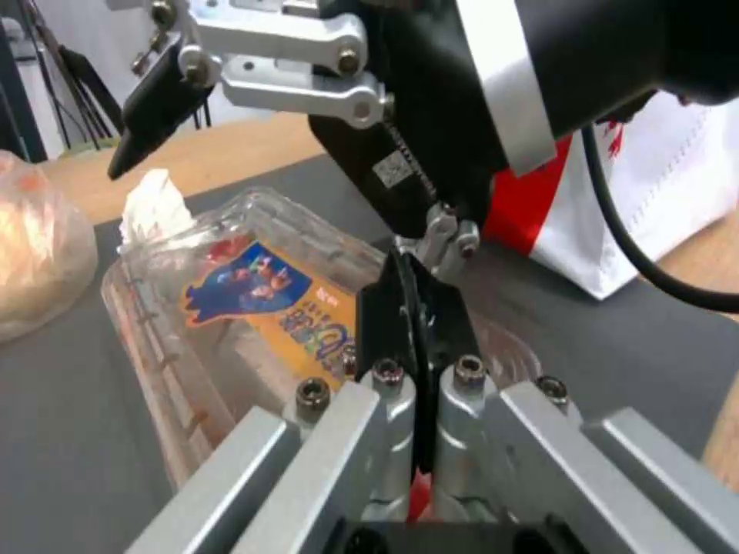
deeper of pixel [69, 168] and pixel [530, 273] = Pixel [69, 168]
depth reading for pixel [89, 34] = 235.1 cm
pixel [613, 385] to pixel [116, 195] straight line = 45.3 cm
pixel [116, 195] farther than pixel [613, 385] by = 21.6 cm
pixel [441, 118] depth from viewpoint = 11.1 cm
